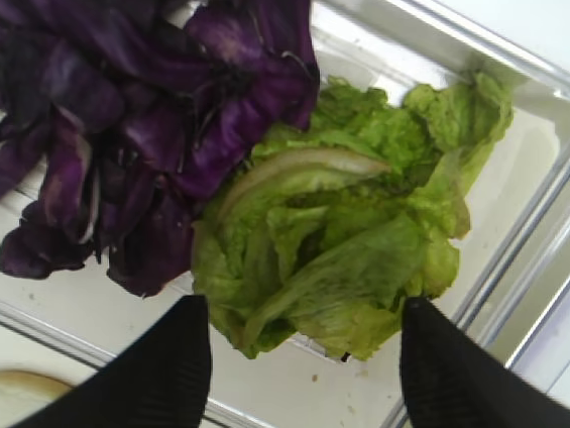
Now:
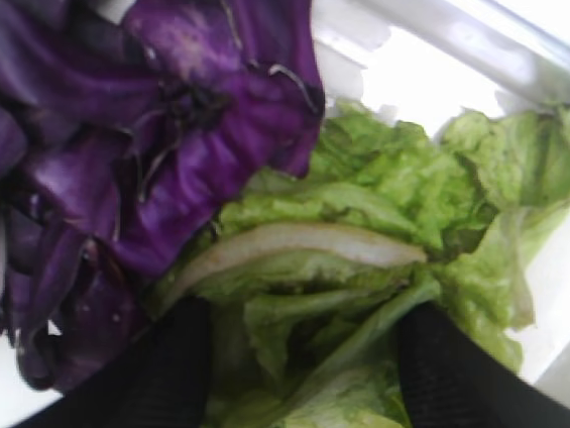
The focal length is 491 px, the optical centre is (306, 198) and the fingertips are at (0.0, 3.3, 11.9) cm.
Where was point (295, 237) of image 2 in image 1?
[303, 156]
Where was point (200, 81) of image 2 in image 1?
[235, 65]
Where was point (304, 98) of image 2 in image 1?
[304, 72]
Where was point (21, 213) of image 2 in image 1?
[111, 162]
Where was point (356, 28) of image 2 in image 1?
[341, 30]
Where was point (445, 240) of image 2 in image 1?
[406, 175]
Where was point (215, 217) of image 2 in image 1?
[246, 157]
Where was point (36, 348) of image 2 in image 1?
[125, 249]
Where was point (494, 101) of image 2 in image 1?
[438, 78]
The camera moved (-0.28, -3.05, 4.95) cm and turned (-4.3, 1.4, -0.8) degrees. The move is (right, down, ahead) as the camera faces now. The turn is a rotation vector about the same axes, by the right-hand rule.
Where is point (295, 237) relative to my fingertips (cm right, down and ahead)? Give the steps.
In image 1: (303, 156)
Lens distortion: small
With the camera's turn undone = (303, 156) rotated by (4.3, -1.4, 0.8) degrees = (292, 118)
Parallax in y = 118 - 237 = -119 px
Pixels from centre = 118 - 198 = -80 px
Depth = (focal length × move down - pixels from centre × move ahead) / parallax = (491 × (-3.05) - (-80) × 4.95) / (-119) = (-1497.55 - (-396)) / (-119) = -1101.55 / (-119) = 9.3 cm
Right of the camera = (x - centre x) × depth / focal length = (295 - 306) × 9.3 / 491 = -0.2 cm
Down from the camera = (y - centre y) × depth / focal length = (237 - 198) × 9.3 / 491 = 0.7 cm
From the fingertips = (right, down, depth) - fingertips = (-0.2, 0.7, 9.3) - (0.0, 3.3, 11.9) = (-0.2, -2.6, -2.6) cm
Between the fingers? no
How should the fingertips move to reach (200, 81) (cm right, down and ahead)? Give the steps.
In image 1: (235, 65)
Lens distortion: small
With the camera's turn undone = (235, 65) rotated by (4.3, -1.4, 0.8) degrees = (223, 23)
Parallax in y = 23 - 81 = -58 px
Pixels from centre = 23 - 198 = -175 px
Depth = (focal length × move down - pixels from centre × move ahead) / parallax = (491 × (-3.05) - (-175) × 4.95) / (-58) = (-1497.55 - (-866.25)) / (-58) = -631.3 / (-58) = 10.9 cm
Right of the camera = (x - centre x) × depth / focal length = (200 - 306) × 10.9 / 491 = -2.4 cm
Down from the camera = (y - centre y) × depth / focal length = (81 - 198) × 10.9 / 491 = -2.6 cm
From the fingertips = (right, down, depth) - fingertips = (-2.4, -2.6, 10.9) - (0.0, 3.3, 11.9) = (-2.4, -5.9, -1.0) cm
Between the fingers? no
